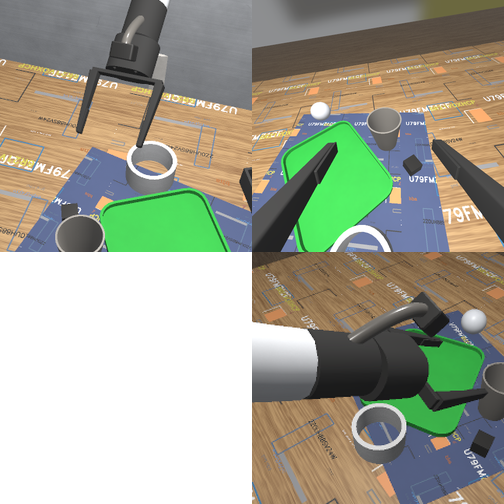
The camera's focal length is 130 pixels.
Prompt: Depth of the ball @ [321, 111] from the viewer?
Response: 374 millimetres.

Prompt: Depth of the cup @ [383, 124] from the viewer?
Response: 318 millimetres.

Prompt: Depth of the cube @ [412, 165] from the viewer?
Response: 257 millimetres.

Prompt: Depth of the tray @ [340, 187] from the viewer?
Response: 272 millimetres.

